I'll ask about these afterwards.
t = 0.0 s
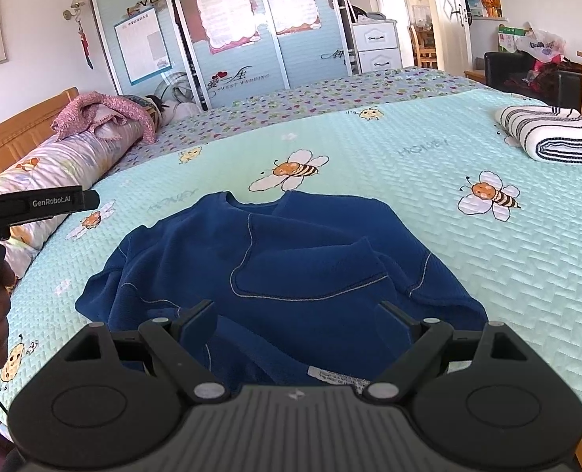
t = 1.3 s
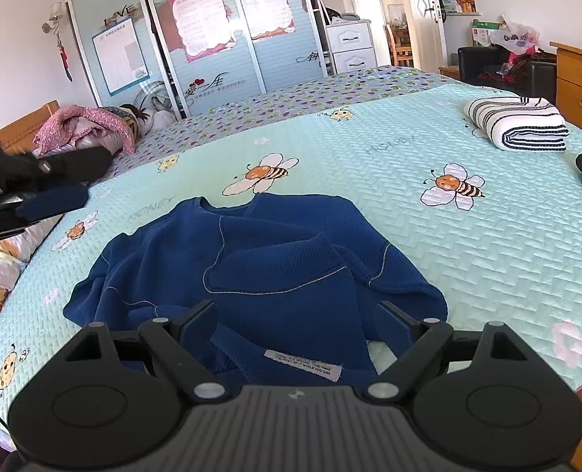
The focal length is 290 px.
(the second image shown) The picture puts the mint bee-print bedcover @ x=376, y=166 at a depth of 52.9 cm.
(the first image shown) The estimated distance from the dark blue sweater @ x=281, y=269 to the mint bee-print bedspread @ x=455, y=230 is 23.4 cm.
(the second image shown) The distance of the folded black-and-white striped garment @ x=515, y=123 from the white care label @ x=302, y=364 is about 58.4 cm.
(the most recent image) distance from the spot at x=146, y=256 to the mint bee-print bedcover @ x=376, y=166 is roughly 43.6 cm
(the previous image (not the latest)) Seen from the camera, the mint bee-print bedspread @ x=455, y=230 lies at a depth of 34.8 cm.
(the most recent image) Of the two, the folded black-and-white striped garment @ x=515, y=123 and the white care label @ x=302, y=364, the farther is the folded black-and-white striped garment.
